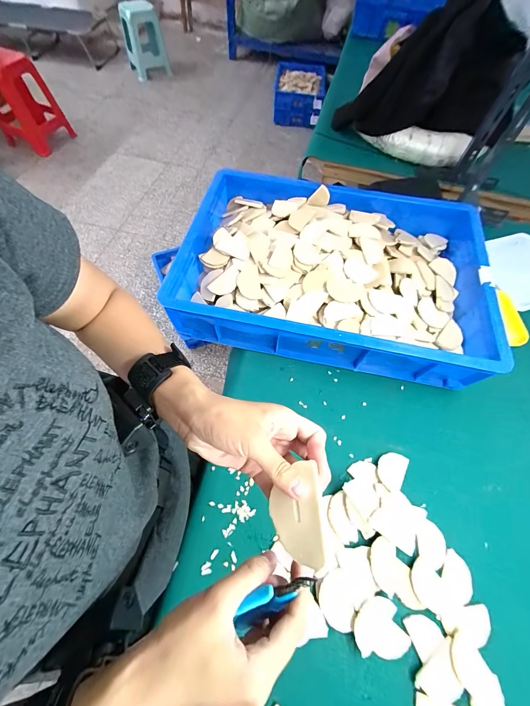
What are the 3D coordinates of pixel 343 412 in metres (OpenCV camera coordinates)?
(0.148, 0.113, 0.527)

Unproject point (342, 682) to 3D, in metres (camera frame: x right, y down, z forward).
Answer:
(0.102, 0.432, 0.365)

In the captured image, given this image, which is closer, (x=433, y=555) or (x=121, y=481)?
(x=121, y=481)

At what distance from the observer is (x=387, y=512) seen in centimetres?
43.4

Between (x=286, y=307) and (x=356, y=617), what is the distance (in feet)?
1.590

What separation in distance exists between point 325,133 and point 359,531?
121.4 centimetres

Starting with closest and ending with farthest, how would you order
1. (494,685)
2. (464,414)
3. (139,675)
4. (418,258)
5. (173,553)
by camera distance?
(139,675)
(173,553)
(494,685)
(464,414)
(418,258)

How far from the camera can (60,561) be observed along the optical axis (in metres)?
0.166

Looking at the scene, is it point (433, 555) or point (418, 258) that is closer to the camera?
point (433, 555)

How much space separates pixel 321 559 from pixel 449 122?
1.250 meters

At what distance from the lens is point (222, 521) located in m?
0.431

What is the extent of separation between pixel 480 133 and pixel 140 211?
1.839 meters

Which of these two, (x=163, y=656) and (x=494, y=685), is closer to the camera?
(x=163, y=656)

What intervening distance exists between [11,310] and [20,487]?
9.4 cm

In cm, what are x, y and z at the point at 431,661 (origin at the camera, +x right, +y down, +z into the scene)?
(21.9, 40.6, 36.6)

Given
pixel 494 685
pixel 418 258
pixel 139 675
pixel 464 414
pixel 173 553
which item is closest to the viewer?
pixel 139 675

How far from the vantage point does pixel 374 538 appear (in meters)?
0.421

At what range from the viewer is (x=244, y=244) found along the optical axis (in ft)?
1.879

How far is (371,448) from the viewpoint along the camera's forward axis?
0.496 meters

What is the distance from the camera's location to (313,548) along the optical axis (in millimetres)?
197

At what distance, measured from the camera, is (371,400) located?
0.537 metres

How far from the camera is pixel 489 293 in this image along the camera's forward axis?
20.81 inches

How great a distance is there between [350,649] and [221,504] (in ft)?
0.839
